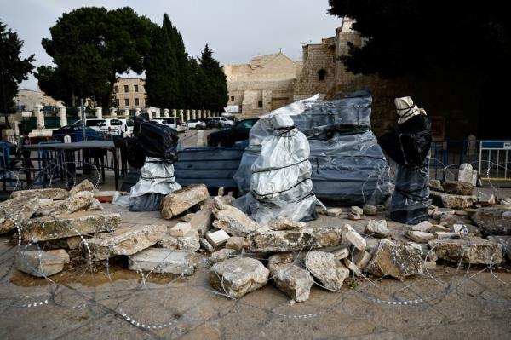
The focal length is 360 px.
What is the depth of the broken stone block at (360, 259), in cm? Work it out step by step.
Endpoints: (351, 251), (369, 262)
Real size ≈ 19.8 cm
Apparent size = √((369 − 351)² + (262 − 251)²) = 21 px
Depth = focal length × real size ÷ apparent size = 360 × 19.8 ÷ 21 = 339.4 cm
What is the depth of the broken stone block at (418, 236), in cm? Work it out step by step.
Endpoints: (405, 233), (434, 238)
Real size ≈ 34.2 cm
Apparent size = √((434 − 405)² + (238 − 233)²) = 29 px
Depth = focal length × real size ÷ apparent size = 360 × 34.2 ÷ 29 = 424.6 cm
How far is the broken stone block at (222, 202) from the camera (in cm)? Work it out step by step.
Endpoints: (213, 200), (234, 199)
Real size ≈ 28.8 cm
Apparent size = √((234 − 213)² + (200 − 199)²) = 21 px
Depth = focal length × real size ÷ apparent size = 360 × 28.8 ÷ 21 = 493.7 cm
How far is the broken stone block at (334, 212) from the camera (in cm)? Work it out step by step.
Endpoints: (325, 211), (342, 211)
Real size ≈ 25.3 cm
Apparent size = 342 − 325 = 17 px
Depth = focal length × real size ÷ apparent size = 360 × 25.3 ÷ 17 = 535.8 cm
